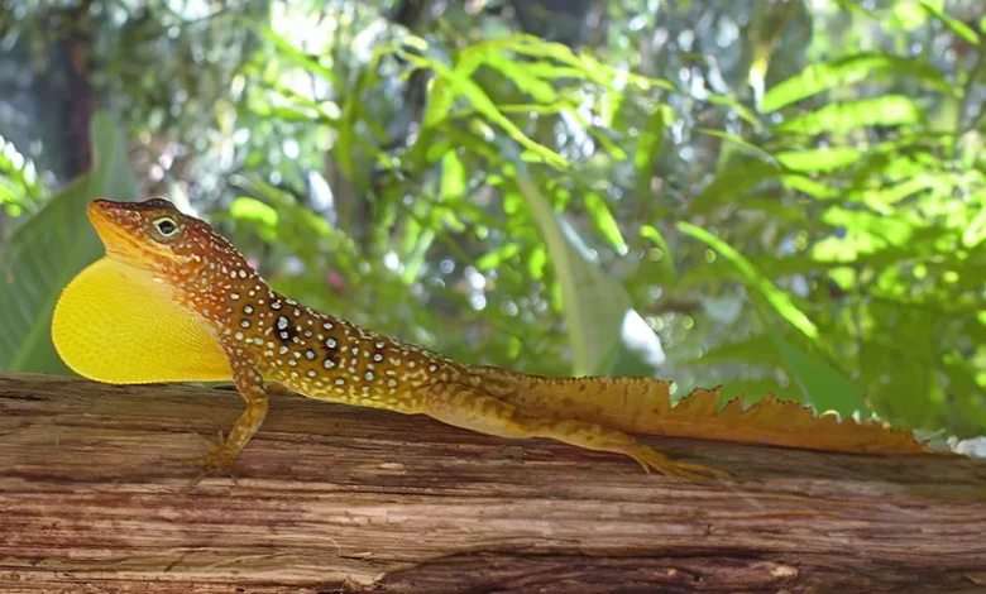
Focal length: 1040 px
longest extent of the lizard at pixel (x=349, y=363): 19.3 cm.
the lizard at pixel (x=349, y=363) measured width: 1.6 cm.
